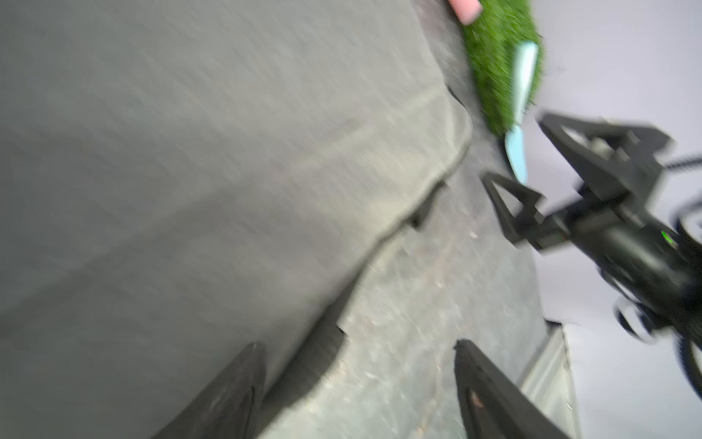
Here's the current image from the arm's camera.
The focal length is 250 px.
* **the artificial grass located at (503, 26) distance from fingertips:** 435mm
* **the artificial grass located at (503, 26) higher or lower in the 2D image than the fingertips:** higher
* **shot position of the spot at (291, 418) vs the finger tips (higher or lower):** lower
